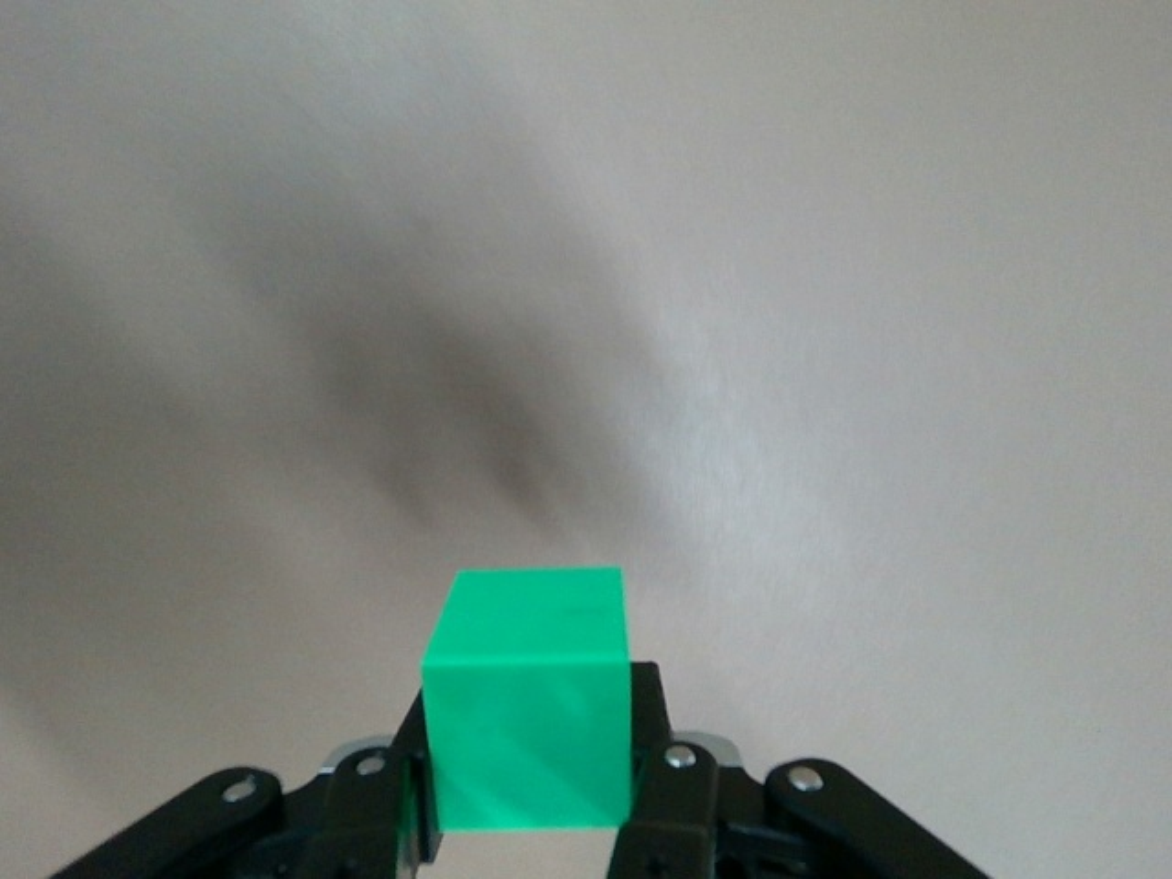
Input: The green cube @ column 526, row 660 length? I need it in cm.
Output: In real life, the green cube @ column 526, row 660 is about 4.9 cm long.
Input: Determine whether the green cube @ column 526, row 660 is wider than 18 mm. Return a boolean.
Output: True
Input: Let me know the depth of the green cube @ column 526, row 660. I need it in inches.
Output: The camera is separated from the green cube @ column 526, row 660 by 4.7 in.
